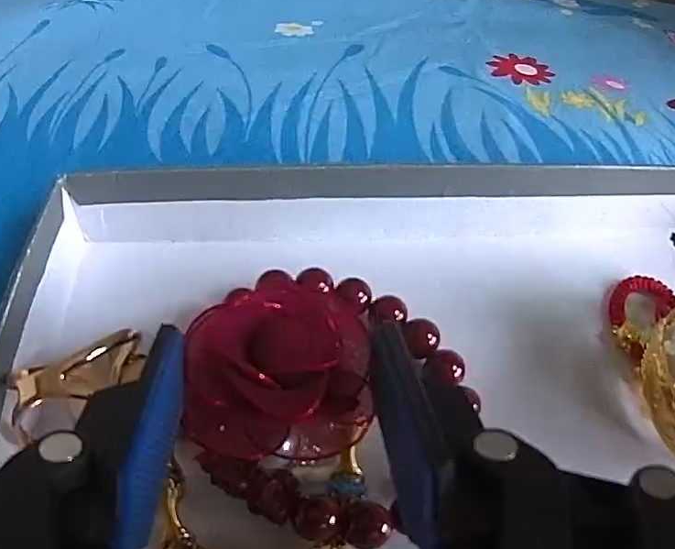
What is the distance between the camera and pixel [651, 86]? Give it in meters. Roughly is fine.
0.29 m

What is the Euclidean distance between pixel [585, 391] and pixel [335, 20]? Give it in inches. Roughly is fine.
10 in

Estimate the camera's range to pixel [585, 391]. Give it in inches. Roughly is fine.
6 in

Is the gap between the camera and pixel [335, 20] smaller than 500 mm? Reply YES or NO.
YES

